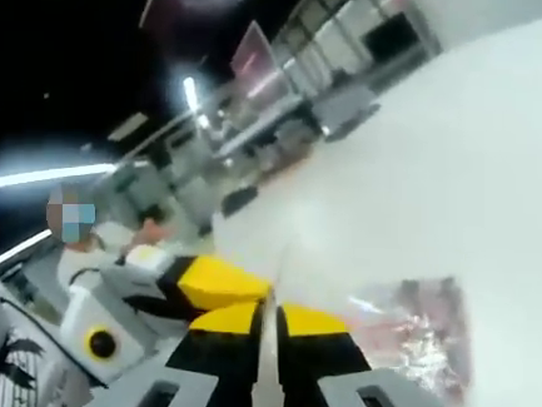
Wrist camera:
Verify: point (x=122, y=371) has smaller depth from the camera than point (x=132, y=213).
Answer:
Yep
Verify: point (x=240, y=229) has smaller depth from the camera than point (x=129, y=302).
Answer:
Nope
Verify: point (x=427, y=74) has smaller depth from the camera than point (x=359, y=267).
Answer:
Nope
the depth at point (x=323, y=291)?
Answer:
20.0 centimeters
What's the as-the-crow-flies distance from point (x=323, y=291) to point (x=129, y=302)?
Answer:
14.3 centimeters
